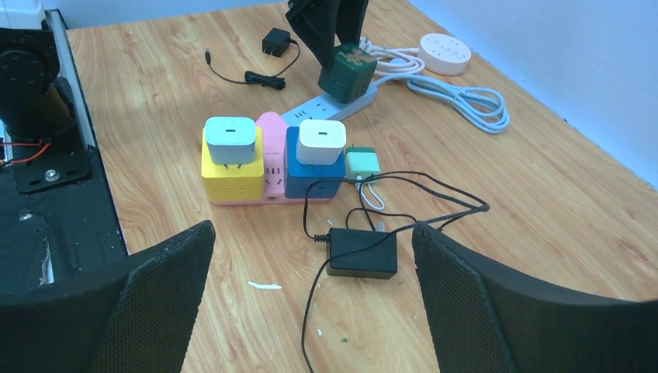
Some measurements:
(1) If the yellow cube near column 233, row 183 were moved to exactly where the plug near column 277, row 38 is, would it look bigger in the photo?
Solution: No
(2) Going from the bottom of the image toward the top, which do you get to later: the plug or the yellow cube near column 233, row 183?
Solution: The plug
